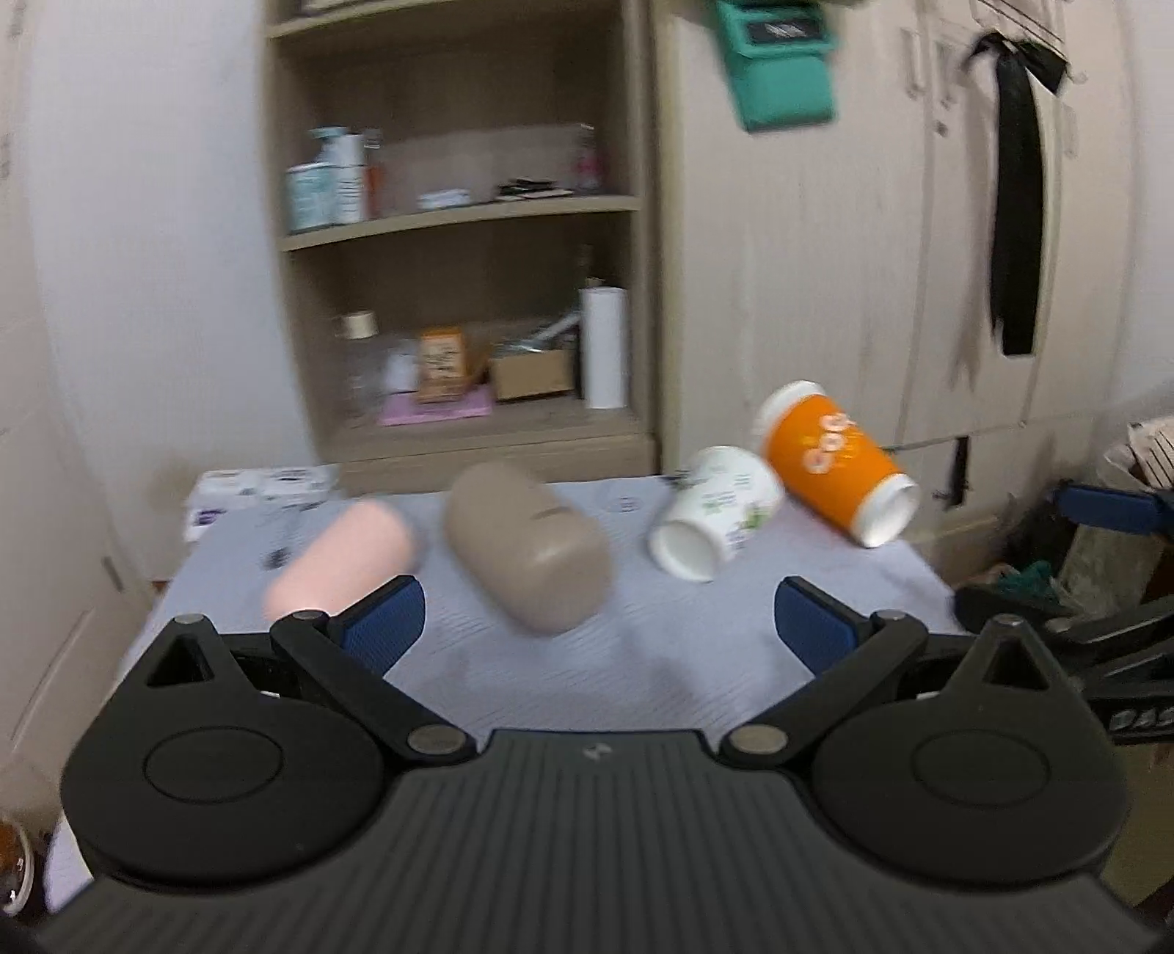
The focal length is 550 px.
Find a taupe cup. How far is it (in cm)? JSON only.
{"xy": [533, 555], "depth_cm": 28.8}
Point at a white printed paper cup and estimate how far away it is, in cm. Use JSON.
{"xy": [716, 511], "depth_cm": 34.2}
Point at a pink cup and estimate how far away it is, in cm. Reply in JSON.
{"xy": [345, 562], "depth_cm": 29.9}
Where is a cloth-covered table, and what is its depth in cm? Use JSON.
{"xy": [661, 661], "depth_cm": 29.7}
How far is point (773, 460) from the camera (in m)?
0.437
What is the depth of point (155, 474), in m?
1.037
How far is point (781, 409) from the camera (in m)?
0.433
